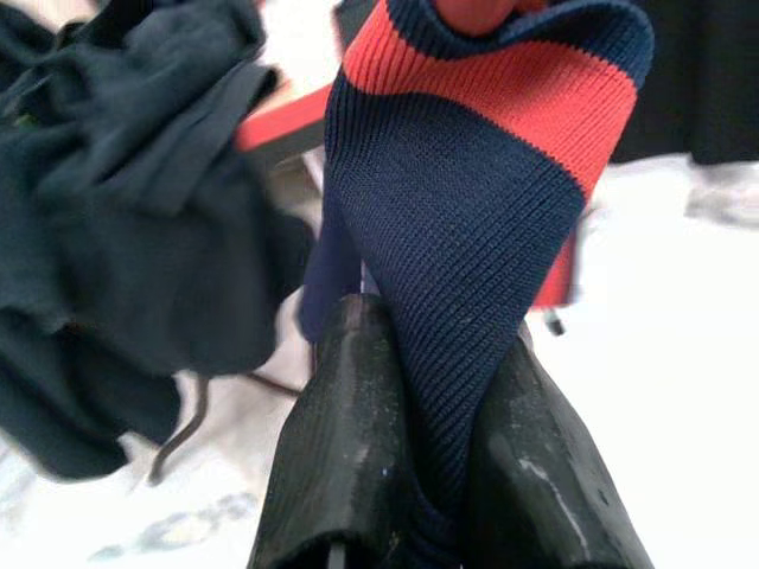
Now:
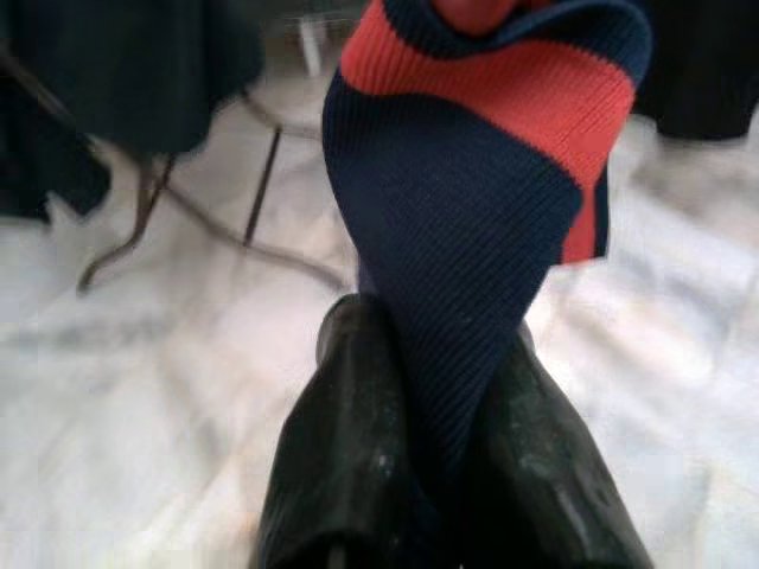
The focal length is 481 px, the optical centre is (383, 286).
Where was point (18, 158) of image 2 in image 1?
[81, 411]
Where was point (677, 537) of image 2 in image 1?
out of view
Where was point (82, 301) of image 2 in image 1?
[156, 492]
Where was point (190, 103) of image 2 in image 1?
[259, 312]
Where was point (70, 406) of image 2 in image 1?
out of view
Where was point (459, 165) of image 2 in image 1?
on the gripper
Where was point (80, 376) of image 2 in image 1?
out of view
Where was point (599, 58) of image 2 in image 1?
on the gripper
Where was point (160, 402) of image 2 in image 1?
out of view
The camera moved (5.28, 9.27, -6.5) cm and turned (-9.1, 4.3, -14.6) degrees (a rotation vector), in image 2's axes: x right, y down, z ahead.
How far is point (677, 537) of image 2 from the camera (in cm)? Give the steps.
Same point in image 1: out of view, so can't triangulate
Estimated depth ≈ 67.3 cm
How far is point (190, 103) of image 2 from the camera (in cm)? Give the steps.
Same point in image 1: (259, 312)
Lens distortion: small
With the camera's turn undone = (259, 312) rotated by (9.1, -4.3, 14.6) degrees = (226, 198)
Shift in y = 198 - 103 = 95 px
Pixels from centre = 198 - 286 = -88 px
Depth = (focal length * move down - pixels from centre * move ahead) / shift = (481 * 9.27 - (-88) * (-6.5)) / 95 = (4458.87 - 572) / 95 = 3886.87 / 95 = 40.9 cm
